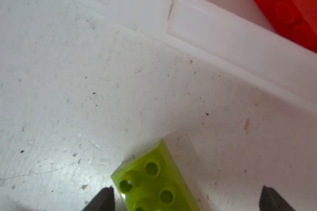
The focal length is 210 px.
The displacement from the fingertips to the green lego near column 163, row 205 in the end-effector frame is 1.1 centimeters left, 2.1 centimeters down and 1.1 centimeters forward.
